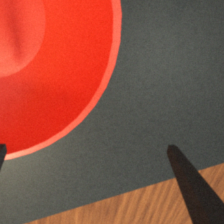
The scene depth at pixel (206, 19) is 14.3 centimetres.
The distance between the lens and pixel (41, 218) is 20.2 centimetres.
Seen from the camera, pixel (128, 0) lies at a depth of 12.5 centimetres.
As for pixel (127, 216) and pixel (21, 74), the farther away is pixel (127, 216).
From the lens, pixel (144, 139) is about 18.3 centimetres away.
A string stretched from pixel (144, 139) to pixel (161, 126) would measure 1.6 centimetres.
The camera is separated from pixel (161, 126) by 18.0 centimetres.
